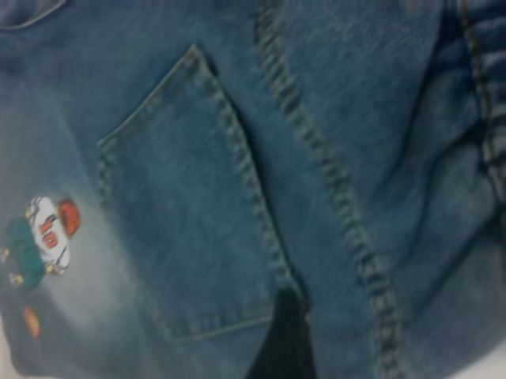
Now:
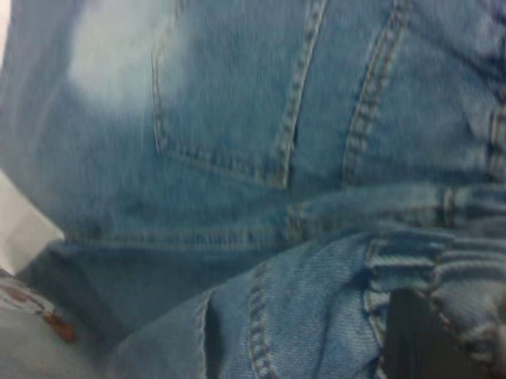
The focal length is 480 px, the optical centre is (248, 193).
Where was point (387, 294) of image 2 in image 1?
on the gripper
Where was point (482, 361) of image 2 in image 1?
on the gripper
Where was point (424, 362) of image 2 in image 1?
on the gripper
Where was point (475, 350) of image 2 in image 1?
on the gripper
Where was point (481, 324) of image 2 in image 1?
on the gripper
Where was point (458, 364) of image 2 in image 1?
on the gripper
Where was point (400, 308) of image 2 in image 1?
on the gripper
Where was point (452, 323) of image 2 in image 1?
on the gripper
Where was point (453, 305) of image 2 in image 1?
on the gripper
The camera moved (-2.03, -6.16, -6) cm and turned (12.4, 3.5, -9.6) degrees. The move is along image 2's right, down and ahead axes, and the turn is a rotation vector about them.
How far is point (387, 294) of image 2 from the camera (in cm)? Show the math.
Match in image 1: it moves with the camera, so can't triangulate
Depth by eye ≈ 11.4 cm
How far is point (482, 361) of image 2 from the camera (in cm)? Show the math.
Match in image 1: it moves with the camera, so can't triangulate
Depth by eye ≈ 10.8 cm
